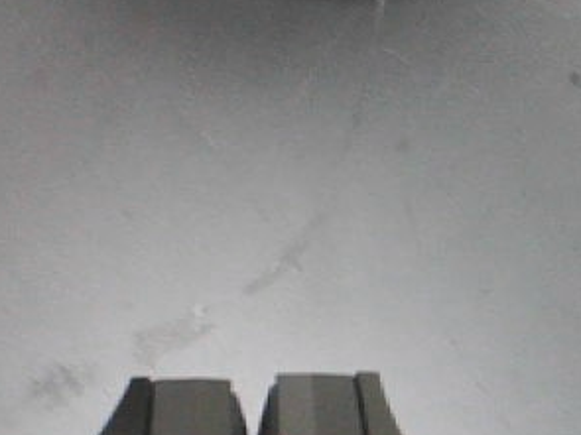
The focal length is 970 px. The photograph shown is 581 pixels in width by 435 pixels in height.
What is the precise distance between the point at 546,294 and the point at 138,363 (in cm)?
15.8

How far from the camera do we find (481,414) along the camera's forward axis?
1.088 feet

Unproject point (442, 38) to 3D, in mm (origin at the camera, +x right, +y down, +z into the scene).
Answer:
(58, -68, 373)

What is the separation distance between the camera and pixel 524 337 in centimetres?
34.9

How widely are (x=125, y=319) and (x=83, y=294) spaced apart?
14 millimetres

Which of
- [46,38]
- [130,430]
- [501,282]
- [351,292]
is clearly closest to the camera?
[130,430]

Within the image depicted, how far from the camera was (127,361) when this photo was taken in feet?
0.917

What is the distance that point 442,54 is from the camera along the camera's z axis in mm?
371

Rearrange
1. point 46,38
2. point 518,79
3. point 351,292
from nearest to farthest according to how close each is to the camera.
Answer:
point 46,38 < point 351,292 < point 518,79

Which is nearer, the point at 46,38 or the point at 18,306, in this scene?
the point at 18,306

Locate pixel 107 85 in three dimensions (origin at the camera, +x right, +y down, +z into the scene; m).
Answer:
(-0.057, -0.041, 0.303)

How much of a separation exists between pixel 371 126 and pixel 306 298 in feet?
0.231

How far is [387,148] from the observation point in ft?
1.137

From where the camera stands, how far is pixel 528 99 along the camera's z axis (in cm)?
38.4

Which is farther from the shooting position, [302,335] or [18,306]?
[302,335]

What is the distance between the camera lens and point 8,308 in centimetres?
26.7

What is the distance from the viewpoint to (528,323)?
1.155ft

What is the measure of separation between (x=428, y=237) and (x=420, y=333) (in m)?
0.035

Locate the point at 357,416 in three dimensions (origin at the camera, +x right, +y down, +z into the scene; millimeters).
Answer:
(7, 21, 106)

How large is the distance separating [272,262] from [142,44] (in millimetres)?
82

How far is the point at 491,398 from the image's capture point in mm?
335

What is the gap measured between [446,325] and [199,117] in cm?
11.0

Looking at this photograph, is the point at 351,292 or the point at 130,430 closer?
the point at 130,430
